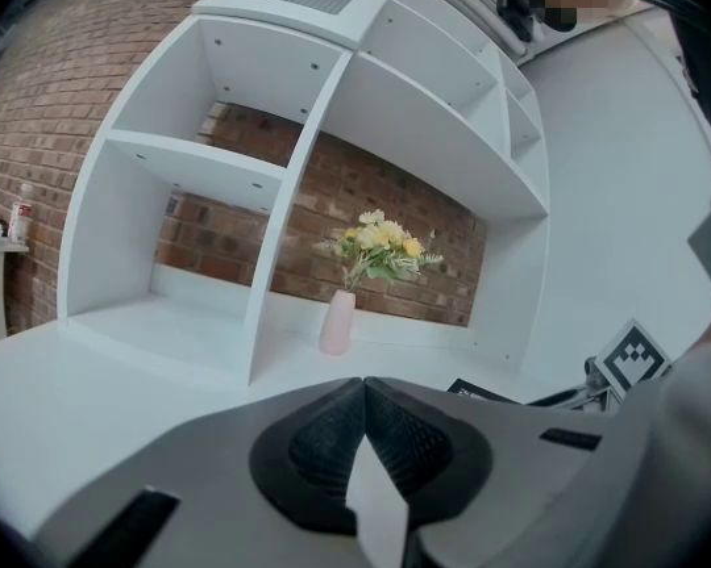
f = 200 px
- What is the distance between the camera and pixel (532, 276) (cm)?
= 48.8
- Please tell me the depth of pixel (528, 150) as seen from the camera. Answer in cm.
= 49.4
- What distance is pixel (286, 170) from the camera at (cm)?
= 19.3
